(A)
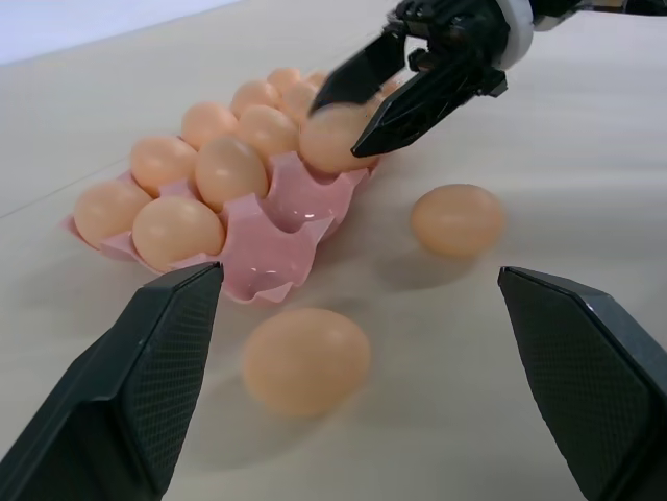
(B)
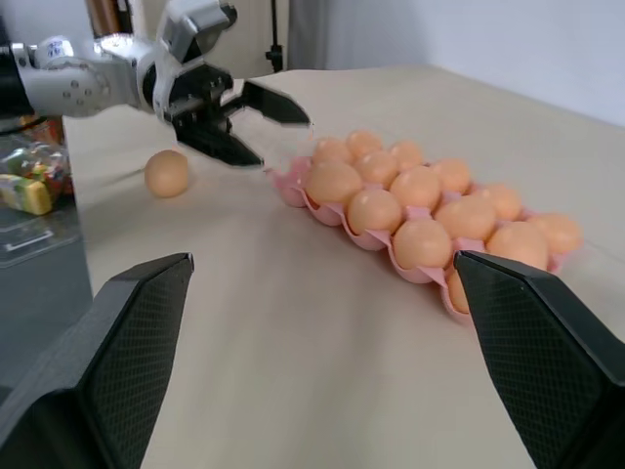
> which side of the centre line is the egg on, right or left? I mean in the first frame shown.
Left
